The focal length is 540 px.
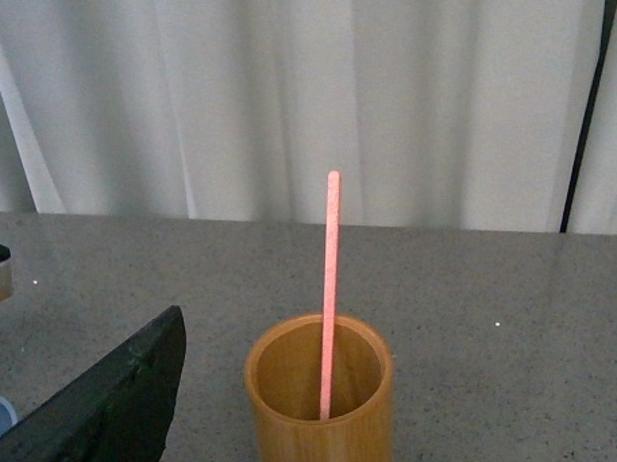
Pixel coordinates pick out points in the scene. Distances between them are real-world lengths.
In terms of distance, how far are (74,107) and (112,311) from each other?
0.823 feet

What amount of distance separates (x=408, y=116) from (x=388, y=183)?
8.4 cm

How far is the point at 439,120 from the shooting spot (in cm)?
59.5

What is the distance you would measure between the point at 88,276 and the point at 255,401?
1.281ft

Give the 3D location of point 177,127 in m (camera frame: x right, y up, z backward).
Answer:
(-0.149, 0.119, -0.623)

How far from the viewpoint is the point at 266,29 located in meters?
0.576

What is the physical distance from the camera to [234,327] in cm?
52.0

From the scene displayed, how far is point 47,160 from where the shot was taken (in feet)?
2.221

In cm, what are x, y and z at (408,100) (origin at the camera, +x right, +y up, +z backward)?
(10.9, 14.3, -57.6)

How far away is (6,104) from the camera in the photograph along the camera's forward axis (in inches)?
24.66

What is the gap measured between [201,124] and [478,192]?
0.327 m

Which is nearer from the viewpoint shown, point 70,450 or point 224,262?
point 70,450

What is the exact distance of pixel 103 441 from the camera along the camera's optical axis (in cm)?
7.7

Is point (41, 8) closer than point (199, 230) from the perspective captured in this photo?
Yes

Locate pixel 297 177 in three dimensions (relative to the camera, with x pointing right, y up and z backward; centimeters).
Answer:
(-1.2, 6.6, -66.0)

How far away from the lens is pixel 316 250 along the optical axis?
618mm

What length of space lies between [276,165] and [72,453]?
2.017 ft

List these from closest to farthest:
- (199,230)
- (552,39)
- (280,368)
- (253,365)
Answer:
(253,365)
(280,368)
(552,39)
(199,230)

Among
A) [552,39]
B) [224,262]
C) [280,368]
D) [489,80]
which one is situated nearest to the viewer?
[280,368]

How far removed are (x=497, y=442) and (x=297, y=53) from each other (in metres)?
0.410

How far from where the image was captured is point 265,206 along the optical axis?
691 millimetres

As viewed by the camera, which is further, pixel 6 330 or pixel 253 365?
pixel 6 330

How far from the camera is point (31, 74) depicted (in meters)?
0.605
